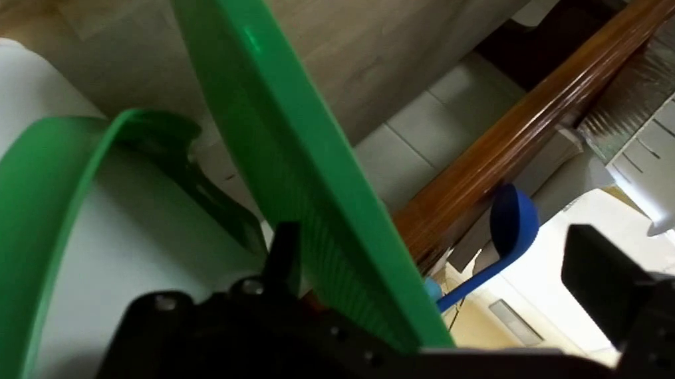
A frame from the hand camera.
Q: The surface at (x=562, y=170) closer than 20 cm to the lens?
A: no
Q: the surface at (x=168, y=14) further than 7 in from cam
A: yes
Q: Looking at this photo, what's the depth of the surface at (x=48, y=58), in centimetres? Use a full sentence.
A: The surface at (x=48, y=58) is at a depth of 21.7 cm.
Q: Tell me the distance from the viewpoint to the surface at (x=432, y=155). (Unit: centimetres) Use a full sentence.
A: The range from the camera to the surface at (x=432, y=155) is 63.1 cm.
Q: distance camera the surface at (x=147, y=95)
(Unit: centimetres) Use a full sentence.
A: The surface at (x=147, y=95) sits 27.6 cm from the camera.
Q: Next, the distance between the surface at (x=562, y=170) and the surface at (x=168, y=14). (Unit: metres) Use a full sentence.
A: Between the surface at (x=562, y=170) and the surface at (x=168, y=14), the distance is 0.425 m.
